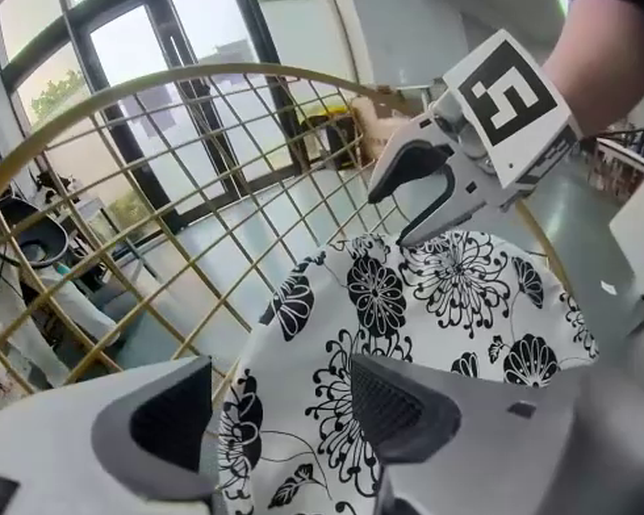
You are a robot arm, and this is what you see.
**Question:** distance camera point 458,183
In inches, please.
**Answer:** 6 in

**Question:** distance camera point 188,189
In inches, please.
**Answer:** 67 in

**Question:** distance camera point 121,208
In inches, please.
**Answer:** 55 in

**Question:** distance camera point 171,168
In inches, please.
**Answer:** 60 in

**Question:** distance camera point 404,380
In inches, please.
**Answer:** 3 in

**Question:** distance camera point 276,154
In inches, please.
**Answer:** 79 in

